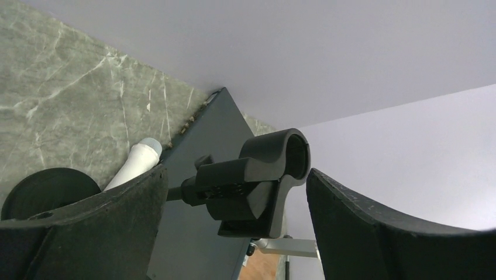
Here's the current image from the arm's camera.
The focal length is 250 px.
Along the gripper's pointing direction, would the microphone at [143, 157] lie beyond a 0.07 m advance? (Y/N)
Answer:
Y
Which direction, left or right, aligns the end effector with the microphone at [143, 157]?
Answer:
left
